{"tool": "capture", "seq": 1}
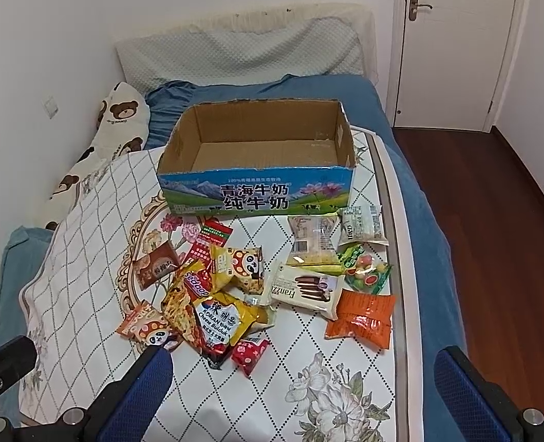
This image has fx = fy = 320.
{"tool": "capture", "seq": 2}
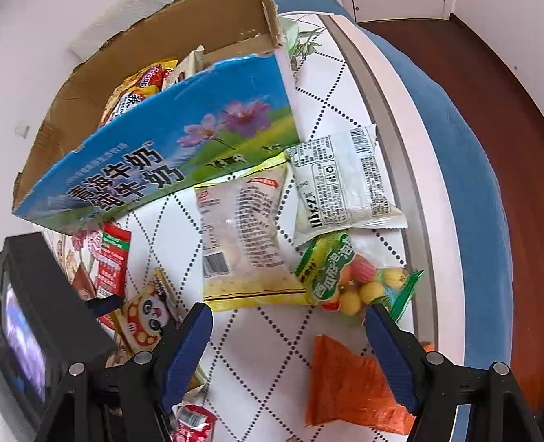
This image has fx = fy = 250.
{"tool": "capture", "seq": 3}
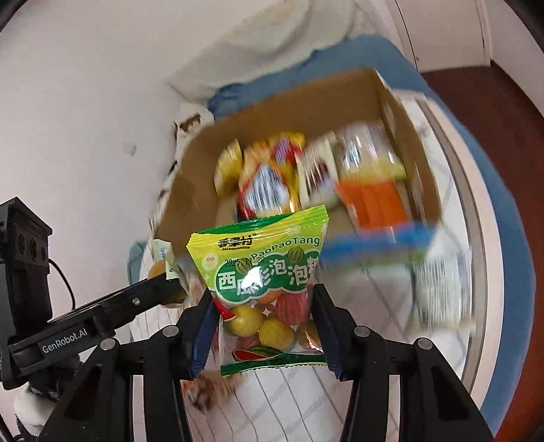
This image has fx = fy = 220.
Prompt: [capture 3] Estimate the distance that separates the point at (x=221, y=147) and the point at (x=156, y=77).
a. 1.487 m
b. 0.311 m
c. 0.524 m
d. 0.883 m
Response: a.

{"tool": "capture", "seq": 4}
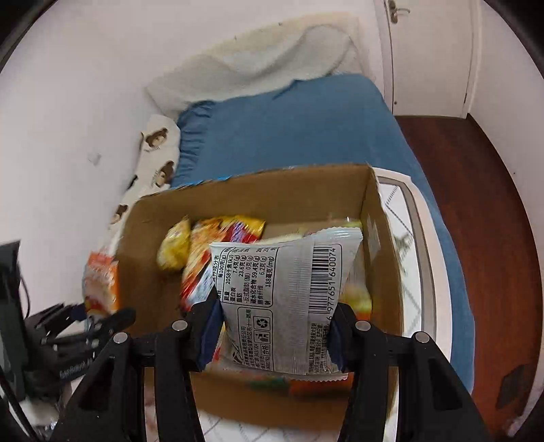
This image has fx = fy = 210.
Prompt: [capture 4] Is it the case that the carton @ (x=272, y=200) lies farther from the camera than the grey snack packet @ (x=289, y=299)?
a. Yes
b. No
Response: a.

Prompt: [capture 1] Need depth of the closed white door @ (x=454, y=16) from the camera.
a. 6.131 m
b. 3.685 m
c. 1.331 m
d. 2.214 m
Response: c.

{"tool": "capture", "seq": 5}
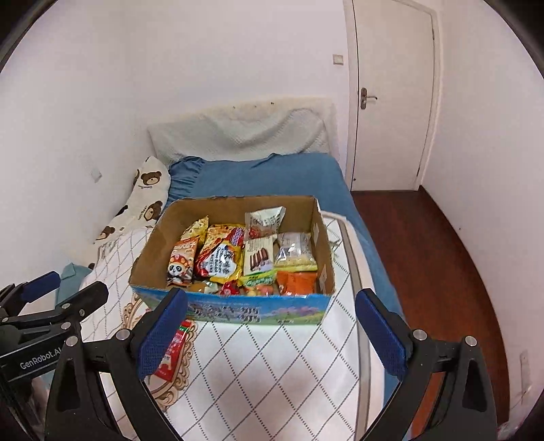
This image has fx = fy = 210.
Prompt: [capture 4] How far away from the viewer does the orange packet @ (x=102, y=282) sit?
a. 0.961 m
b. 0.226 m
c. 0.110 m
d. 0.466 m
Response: b.

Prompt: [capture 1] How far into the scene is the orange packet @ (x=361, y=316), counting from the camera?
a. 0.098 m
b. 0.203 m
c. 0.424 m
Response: c.

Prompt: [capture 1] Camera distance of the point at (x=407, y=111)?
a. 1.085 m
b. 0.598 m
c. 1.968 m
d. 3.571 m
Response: c.

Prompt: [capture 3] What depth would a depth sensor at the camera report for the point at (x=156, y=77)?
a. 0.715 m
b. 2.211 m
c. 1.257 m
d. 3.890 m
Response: c.

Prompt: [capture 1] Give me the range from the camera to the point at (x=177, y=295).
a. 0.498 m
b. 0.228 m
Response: a.

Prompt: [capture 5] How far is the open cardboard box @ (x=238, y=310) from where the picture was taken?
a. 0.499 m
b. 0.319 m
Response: b.

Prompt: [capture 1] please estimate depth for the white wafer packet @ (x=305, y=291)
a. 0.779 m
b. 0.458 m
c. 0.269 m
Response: b.

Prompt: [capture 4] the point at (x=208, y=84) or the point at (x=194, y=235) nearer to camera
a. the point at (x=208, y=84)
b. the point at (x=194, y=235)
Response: b.

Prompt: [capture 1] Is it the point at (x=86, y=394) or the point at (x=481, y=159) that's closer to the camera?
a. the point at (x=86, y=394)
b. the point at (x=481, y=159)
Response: a.

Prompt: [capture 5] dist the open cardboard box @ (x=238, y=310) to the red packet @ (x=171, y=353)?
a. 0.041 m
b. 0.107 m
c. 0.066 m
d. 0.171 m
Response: d.

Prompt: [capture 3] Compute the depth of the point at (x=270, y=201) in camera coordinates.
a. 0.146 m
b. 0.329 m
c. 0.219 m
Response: b.

